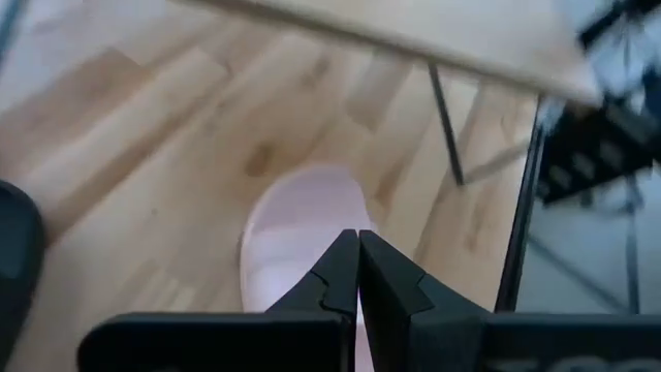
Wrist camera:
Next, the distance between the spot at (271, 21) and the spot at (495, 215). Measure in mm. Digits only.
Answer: 319
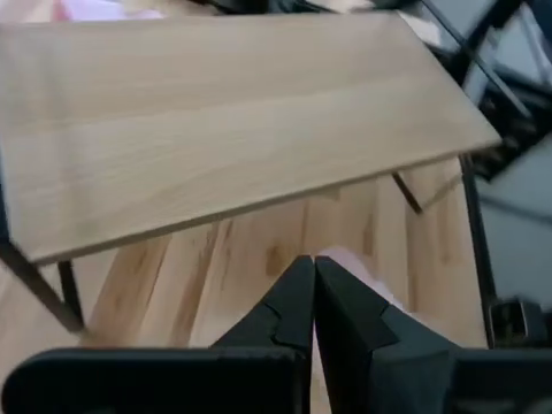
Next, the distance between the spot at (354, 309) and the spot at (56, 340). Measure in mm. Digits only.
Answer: 323
